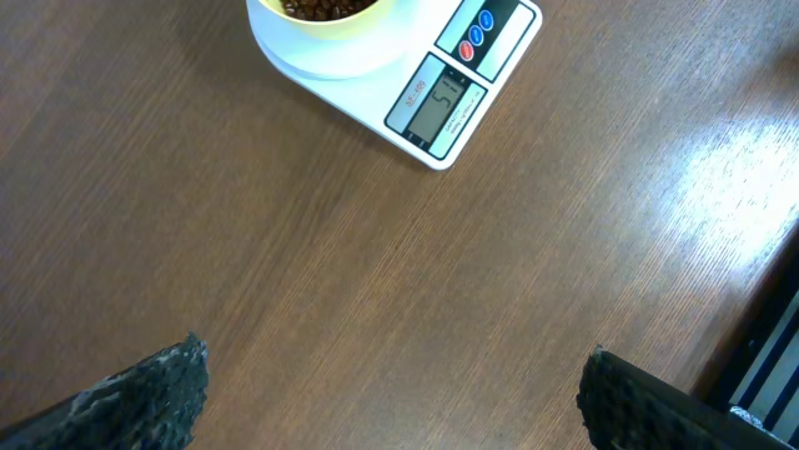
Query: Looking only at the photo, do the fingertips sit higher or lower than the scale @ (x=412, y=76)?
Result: lower
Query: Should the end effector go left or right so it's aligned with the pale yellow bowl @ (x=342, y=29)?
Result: left
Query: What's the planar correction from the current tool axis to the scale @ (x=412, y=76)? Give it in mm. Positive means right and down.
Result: 10, -37
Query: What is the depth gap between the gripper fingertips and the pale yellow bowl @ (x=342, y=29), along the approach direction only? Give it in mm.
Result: 238
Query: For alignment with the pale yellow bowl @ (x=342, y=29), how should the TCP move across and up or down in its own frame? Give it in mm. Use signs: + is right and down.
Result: -39, -71
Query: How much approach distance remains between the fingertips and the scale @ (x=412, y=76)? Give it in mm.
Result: 262
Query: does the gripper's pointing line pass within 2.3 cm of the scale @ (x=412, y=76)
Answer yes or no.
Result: no
